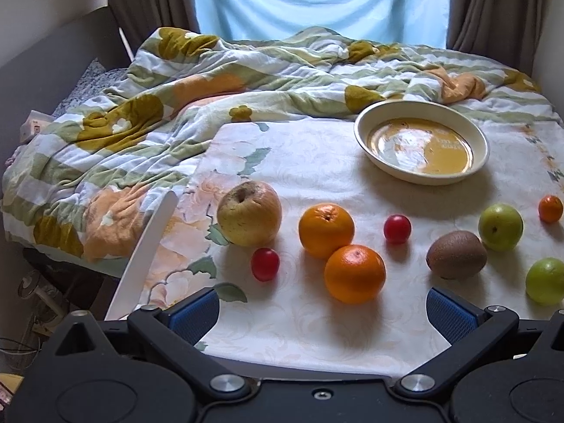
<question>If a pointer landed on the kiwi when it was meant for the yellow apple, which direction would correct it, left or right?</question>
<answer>left</answer>
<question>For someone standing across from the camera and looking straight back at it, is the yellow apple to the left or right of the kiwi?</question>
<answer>right</answer>
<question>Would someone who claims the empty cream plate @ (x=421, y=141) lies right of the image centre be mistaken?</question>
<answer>no</answer>
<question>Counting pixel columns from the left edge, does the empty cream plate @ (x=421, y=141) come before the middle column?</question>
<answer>no</answer>
